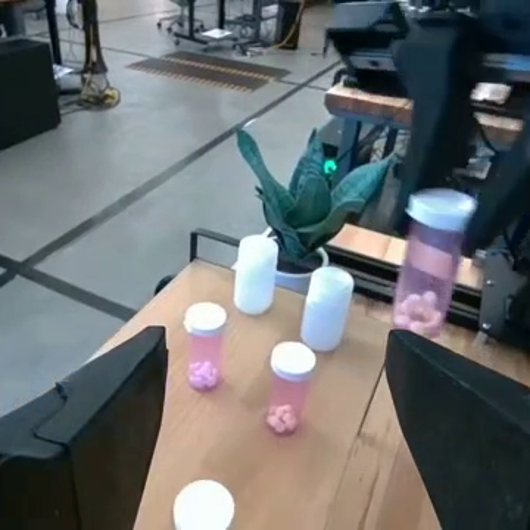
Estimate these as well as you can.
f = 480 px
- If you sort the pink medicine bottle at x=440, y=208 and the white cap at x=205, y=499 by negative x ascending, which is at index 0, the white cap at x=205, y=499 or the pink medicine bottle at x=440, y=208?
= the pink medicine bottle
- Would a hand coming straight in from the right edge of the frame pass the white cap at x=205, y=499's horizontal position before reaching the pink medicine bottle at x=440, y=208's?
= no
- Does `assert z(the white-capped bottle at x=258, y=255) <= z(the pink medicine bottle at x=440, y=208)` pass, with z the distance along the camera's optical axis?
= no
